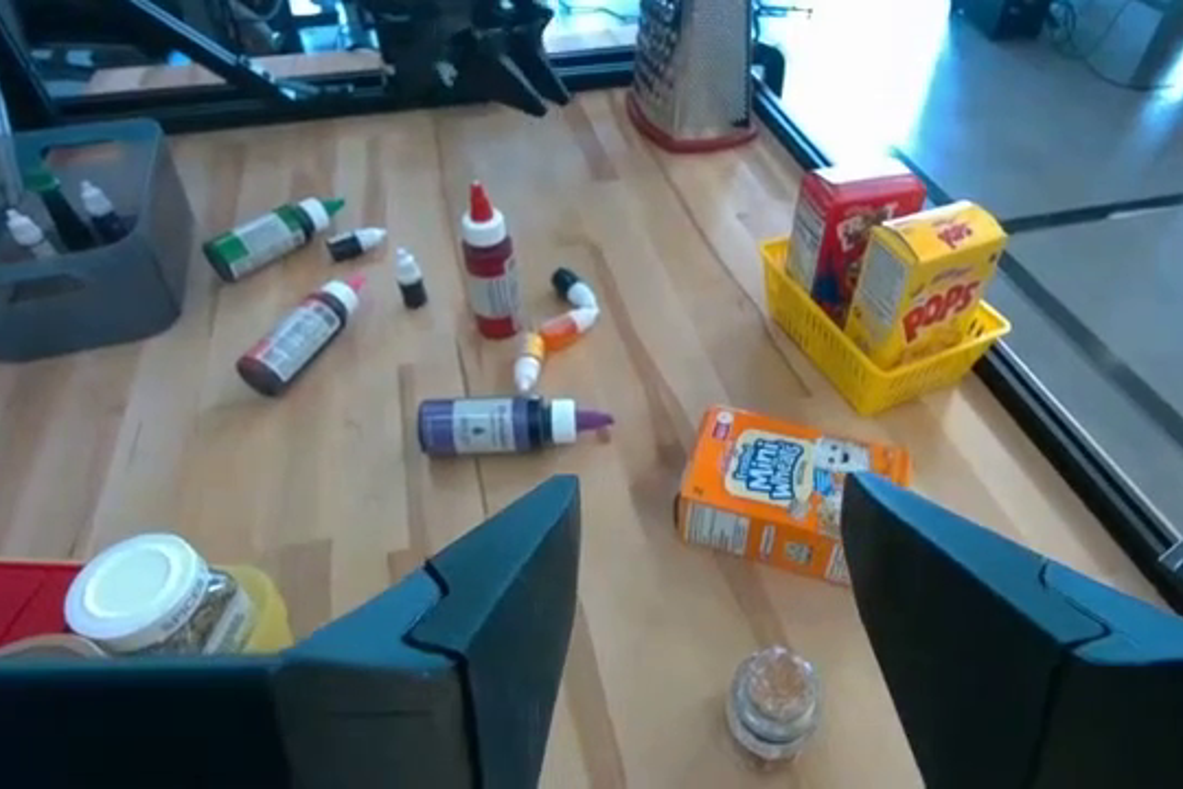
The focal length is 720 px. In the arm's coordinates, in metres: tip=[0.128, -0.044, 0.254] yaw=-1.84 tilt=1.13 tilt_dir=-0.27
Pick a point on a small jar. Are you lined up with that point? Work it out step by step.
Small jar: at (154, 603)
Going straight down, the gripper lands: below the image
Offset right in the image ≈ -0.204 m
Offset up in the image ≈ 0.064 m
Image right, in the arm's axes = (cos(yaw), sin(yaw)) = (cos(-1.84), sin(-1.84)) = (-0.266, -0.964)
Image up, in the arm's axes = (-sin(yaw), cos(yaw)) = (0.964, -0.266)
Move = offset right × image right + offset up × image up = -0.204 × (-0.266, -0.964) + 0.064 × (0.964, -0.266) = (0.116, 0.180) m
New position = tip + move = (0.128, -0.044) + (0.116, 0.180) = (0.244, 0.136) m
Distance to move = √(0.116² + 0.180²) = 0.214 m
Lined up (within 0.02 m)? 0.214 ≥ 0.02, so no
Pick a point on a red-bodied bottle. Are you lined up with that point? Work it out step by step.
Red-bodied bottle: at (485, 242)
Going straight down, the gripper lands: below the image
Offset right in the image ≈ -0.128 m
Offset up in the image ≈ 0.335 m
Image right, in the arm's axes = (cos(yaw), sin(yaw)) = (cos(-1.84), sin(-1.84)) = (-0.266, -0.964)
Image up, in the arm's axes = (-sin(yaw), cos(yaw)) = (0.964, -0.266)
Move = offset right × image right + offset up × image up = -0.128 × (-0.266, -0.964) + 0.335 × (0.964, -0.266) = (0.357, 0.034) m
New position = tip + move = (0.128, -0.044) + (0.357, 0.034) = (0.485, -0.010) m
Distance to move = √(0.357² + 0.034²) = 0.359 m
Lined up (within 0.02 m)? 0.359 ≥ 0.02, so no
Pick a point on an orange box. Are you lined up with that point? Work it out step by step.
Orange box: at (767, 467)
Going straight down, the gripper lands: below the image
Offset right in the image ≈ 0.048 m
Offset up in the image ≈ 0.186 m
Image right, in the arm's axes = (cos(yaw), sin(yaw)) = (cos(-1.84), sin(-1.84)) = (-0.266, -0.964)
Image up, in the arm's axes = (-sin(yaw), cos(yaw)) = (0.964, -0.266)
Move = offset right × image right + offset up × image up = 0.048 × (-0.266, -0.964) + 0.186 × (0.964, -0.266) = (0.167, -0.096) m
New position = tip + move = (0.128, -0.044) + (0.167, -0.096) = (0.295, -0.140) m
Distance to move = √(0.167² + (-0.096)²) = 0.193 m
Lined up (within 0.02 m)? 0.193 ≥ 0.02, so no
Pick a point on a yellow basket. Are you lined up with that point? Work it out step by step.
Yellow basket: at (875, 386)
Going straight down, the gripper lands: below the image
Offset right in the image ≈ 0.126 m
Offset up in the image ≈ 0.257 m
Image right, in the arm's axes = (cos(yaw), sin(yaw)) = (cos(-1.84), sin(-1.84)) = (-0.266, -0.964)
Image up, in the arm's axes = (-sin(yaw), cos(yaw)) = (0.964, -0.266)
Move = offset right × image right + offset up × image up = 0.126 × (-0.266, -0.964) + 0.257 × (0.964, -0.266) = (0.214, -0.190) m
New position = tip + move = (0.128, -0.044) + (0.214, -0.190) = (0.342, -0.234) m
Distance to move = √(0.214² + (-0.190)²) = 0.286 m
Lined up (within 0.02 m)? 0.286 ≥ 0.02, so no
